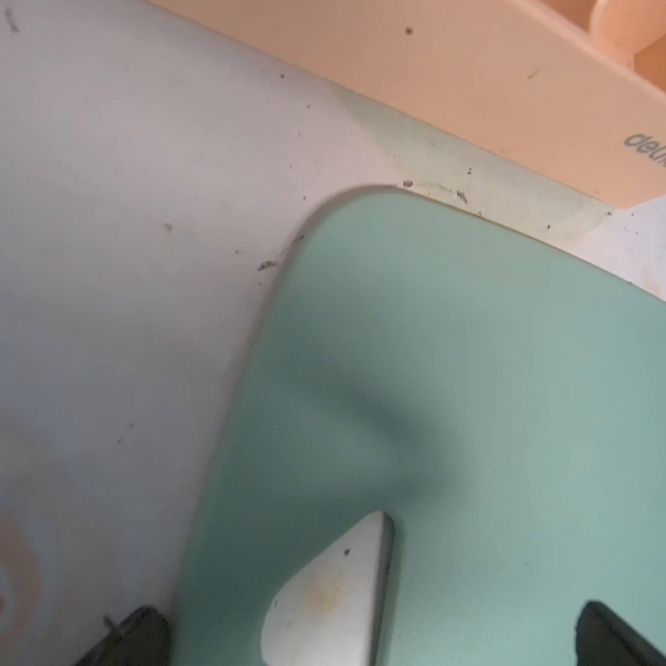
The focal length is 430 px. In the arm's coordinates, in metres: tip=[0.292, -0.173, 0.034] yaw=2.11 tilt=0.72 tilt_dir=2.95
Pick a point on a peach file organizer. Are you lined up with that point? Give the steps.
Peach file organizer: pixel (613, 66)
Where the gripper would land if lowered straight down: (335, 563)
Error right in the image ≈ 0.048 m
Error up in the image ≈ 0.112 m
Image right, in the arm's axes = (cos(yaw), sin(yaw)) = (cos(2.11), sin(2.11)) = (-0.513, 0.858)
Image up, in the arm's axes = (-sin(yaw), cos(yaw)) = (-0.858, -0.513)
Move = error right × image right + error up × image up = 0.048 × (-0.513, 0.858) + 0.112 × (-0.858, -0.513) = (-0.121, -0.016) m
New position = tip + move = (0.292, -0.173) + (-0.121, -0.016) = (0.171, -0.189) m
Distance to move = √((-0.121)² + (-0.016)²) = 0.122 m
Lined up (within 0.02 m)? 0.122 ≥ 0.02, so no
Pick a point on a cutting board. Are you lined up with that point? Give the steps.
Cutting board: pixel (476, 390)
Where the gripper would land if lowered straight down: (335, 563)
Error right in the image ≈ 0.048 m
Error up in the image ≈ 0.041 m
Image right, in the arm's axes = (cos(yaw), sin(yaw)) = (cos(2.11), sin(2.11)) = (-0.513, 0.858)
Image up, in the arm's axes = (-sin(yaw), cos(yaw)) = (-0.858, -0.513)
Move = error right × image right + error up × image up = 0.048 × (-0.513, 0.858) + 0.041 × (-0.858, -0.513) = (-0.060, 0.020) m
New position = tip + move = (0.292, -0.173) + (-0.060, 0.020) = (0.232, -0.153) m
Distance to move = √((-0.060)² + 0.020²) = 0.063 m
Lined up (within 0.02 m)? 0.063 ≥ 0.02, so no
